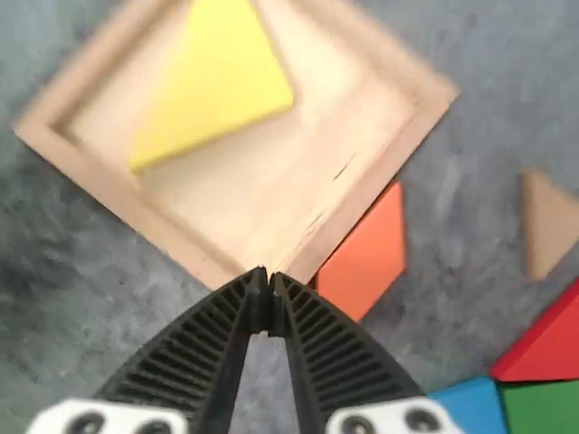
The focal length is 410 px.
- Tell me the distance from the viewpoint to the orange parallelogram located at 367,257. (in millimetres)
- 161 millimetres.
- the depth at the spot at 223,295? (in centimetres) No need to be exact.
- That's 11 centimetres.
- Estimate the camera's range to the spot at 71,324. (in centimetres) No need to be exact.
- Approximately 16 centimetres.
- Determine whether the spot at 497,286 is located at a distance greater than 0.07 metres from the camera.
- Yes
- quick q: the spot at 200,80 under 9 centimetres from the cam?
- No
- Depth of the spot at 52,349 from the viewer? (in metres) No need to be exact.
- I'd estimate 0.16 metres.
